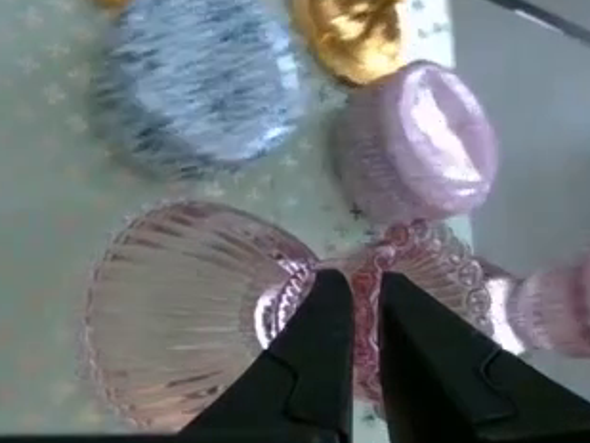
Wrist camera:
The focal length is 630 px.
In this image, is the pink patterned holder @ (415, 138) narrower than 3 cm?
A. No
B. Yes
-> A
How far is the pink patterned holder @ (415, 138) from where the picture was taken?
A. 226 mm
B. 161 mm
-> A
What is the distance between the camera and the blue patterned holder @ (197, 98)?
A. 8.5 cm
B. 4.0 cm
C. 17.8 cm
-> C
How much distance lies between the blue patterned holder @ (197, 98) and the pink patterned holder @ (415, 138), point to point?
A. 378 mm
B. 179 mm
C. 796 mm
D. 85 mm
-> D
